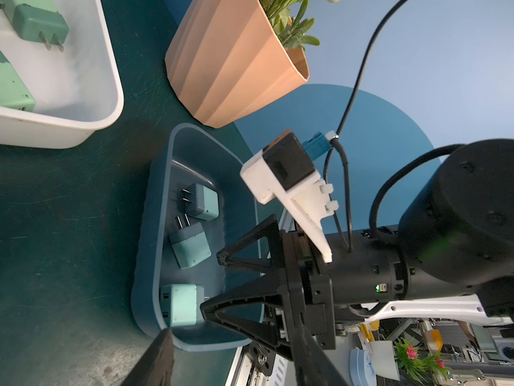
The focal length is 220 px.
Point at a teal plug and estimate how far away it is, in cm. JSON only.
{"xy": [201, 199], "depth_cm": 31.3}
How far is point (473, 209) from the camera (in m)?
0.116
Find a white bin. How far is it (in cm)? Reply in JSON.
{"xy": [71, 80], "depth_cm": 23.9}
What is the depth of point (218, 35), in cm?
27.6
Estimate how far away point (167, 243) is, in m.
0.278
